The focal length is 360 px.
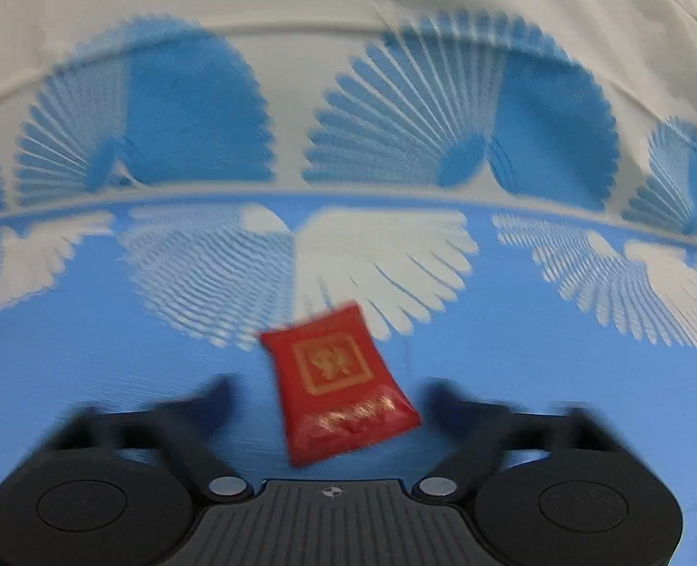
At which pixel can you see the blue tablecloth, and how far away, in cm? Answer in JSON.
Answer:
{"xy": [74, 361], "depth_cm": 14.8}

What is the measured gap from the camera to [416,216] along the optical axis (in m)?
0.257

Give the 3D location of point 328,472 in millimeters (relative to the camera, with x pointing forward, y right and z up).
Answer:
(120, -7, -70)

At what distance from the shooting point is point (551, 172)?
252 mm

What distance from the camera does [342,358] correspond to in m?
0.155

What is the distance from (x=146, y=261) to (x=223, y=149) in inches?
3.93

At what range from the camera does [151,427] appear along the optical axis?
0.236 feet

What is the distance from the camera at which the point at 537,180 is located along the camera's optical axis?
25.7cm

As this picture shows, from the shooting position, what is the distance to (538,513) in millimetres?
44

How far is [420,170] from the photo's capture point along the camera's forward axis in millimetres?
257

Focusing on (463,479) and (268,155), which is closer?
(463,479)

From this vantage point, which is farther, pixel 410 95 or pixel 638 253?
pixel 638 253

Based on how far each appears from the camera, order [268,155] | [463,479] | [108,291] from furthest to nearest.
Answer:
[268,155], [108,291], [463,479]

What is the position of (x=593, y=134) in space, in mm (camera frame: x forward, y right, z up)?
(227, 204, 126)

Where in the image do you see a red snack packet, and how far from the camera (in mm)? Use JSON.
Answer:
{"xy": [337, 375], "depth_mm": 148}

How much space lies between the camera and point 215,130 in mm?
236

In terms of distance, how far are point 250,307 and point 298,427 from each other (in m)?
0.081

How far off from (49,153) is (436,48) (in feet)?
1.097

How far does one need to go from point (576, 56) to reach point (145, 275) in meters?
0.365
